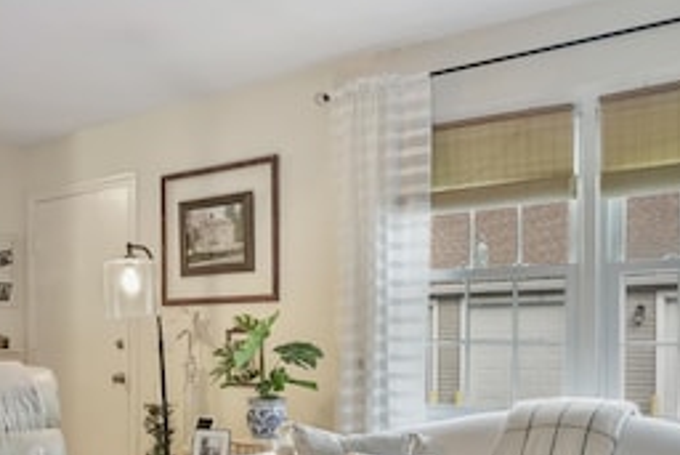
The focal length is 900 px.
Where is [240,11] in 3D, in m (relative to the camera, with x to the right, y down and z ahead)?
(-0.40, -0.82, 3.64)

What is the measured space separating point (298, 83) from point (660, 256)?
182 centimetres

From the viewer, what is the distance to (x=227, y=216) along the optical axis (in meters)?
4.57

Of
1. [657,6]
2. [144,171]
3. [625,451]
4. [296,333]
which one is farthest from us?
[144,171]

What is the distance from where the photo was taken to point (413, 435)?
3.37 meters

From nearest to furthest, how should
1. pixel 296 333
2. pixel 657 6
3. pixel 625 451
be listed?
pixel 625 451 → pixel 657 6 → pixel 296 333

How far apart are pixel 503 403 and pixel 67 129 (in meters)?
3.12

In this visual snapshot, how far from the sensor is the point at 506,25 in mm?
3869

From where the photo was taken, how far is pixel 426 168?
12.8 feet

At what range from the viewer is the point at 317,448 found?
10.8ft

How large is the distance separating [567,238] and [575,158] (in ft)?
0.99

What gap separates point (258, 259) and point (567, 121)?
1.56 metres

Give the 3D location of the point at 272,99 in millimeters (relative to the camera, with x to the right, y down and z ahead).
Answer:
(-343, -602, 4489)

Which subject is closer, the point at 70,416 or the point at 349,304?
the point at 349,304

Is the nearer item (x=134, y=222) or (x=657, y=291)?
(x=657, y=291)

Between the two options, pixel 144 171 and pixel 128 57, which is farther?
pixel 144 171

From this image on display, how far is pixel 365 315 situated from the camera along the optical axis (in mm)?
3897

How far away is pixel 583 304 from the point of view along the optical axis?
3.56 m

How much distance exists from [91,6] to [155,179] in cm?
155

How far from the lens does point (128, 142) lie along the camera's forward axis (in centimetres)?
512

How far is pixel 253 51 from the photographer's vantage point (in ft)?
13.5

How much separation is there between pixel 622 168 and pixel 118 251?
2.81m

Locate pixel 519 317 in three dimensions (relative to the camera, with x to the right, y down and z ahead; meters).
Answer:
(0.71, 0.38, 3.72)
